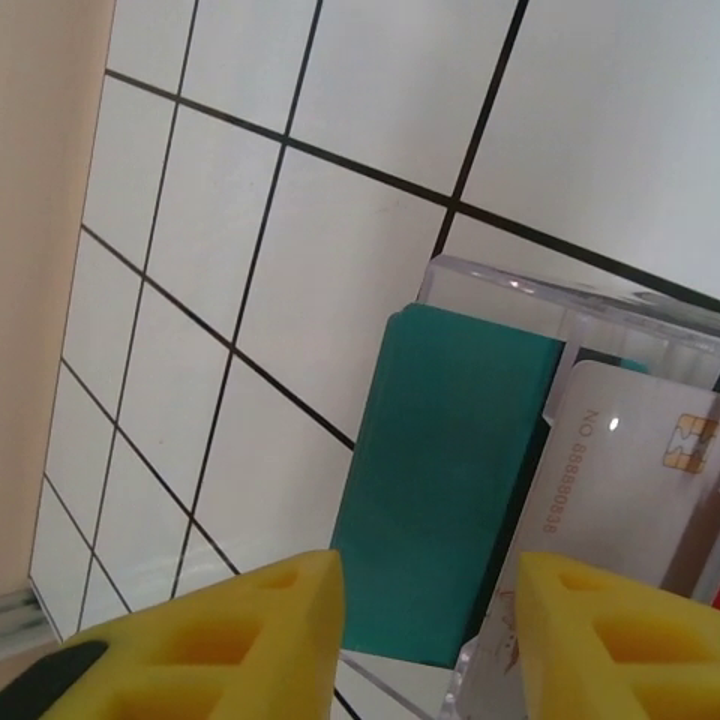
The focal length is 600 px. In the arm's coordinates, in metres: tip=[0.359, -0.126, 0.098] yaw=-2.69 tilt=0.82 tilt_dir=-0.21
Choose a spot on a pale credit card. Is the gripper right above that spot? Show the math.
Pale credit card: at (638, 446)
Going straight down, the gripper lands at: (531, 536)
Offset right in the picture ≈ 0.018 m
Offset up in the picture ≈ 0.019 m
Picture right, in the arm's axes = (cos(yaw), sin(yaw)) = (cos(-2.69), sin(-2.69)) = (-0.900, -0.436)
Picture up, in the arm's axes = (-sin(yaw), cos(yaw)) = (0.436, -0.900)
Move = offset right · picture right + offset up · picture up = 0.018 · (-0.900, -0.436) + 0.019 · (0.436, -0.900) = (-0.008, -0.025) m
New position = tip + move = (0.359, -0.126) + (-0.008, -0.025) = (0.351, -0.151) m
Distance to move = √((-0.008)² + (-0.025)²) = 0.026 m
Lined up (within 0.02 m)? 0.026 ≥ 0.02, so no
